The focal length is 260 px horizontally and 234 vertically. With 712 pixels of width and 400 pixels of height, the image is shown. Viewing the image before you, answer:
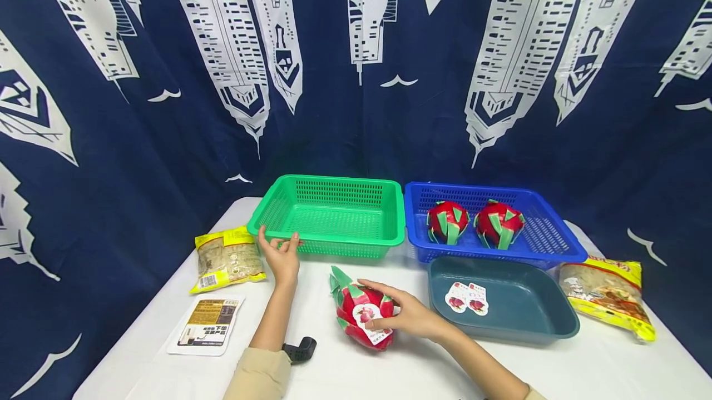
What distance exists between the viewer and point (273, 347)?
15.92 inches

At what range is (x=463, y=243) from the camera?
675 millimetres

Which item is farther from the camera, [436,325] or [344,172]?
[344,172]

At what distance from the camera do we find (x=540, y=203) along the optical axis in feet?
2.170

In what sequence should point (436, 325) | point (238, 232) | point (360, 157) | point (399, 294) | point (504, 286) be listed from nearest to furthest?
point (436, 325) → point (399, 294) → point (504, 286) → point (238, 232) → point (360, 157)

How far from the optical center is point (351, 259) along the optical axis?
635 millimetres

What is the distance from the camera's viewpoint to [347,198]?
772 millimetres

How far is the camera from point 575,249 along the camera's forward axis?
531mm

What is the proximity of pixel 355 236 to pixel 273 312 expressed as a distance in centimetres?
30.8

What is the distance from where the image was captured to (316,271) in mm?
605

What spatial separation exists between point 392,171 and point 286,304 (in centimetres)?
45.9

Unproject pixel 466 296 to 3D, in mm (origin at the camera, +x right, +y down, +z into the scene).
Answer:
(243, 220, 545)

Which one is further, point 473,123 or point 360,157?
point 360,157

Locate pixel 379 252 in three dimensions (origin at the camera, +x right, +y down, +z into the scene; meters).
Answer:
(0.072, 0.135, 0.615)

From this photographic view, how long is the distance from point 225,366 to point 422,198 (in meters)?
0.607

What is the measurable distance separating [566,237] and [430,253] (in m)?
0.281

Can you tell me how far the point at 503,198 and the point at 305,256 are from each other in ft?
1.821

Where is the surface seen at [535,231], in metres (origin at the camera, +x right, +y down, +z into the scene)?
(0.457, 0.084, 0.650)

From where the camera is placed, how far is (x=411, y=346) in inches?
18.57

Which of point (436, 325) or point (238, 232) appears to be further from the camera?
point (238, 232)

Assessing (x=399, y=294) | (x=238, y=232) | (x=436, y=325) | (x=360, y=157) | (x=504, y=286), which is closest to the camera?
(x=436, y=325)

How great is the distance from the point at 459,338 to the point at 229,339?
38.6 centimetres

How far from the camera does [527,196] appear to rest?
699 millimetres
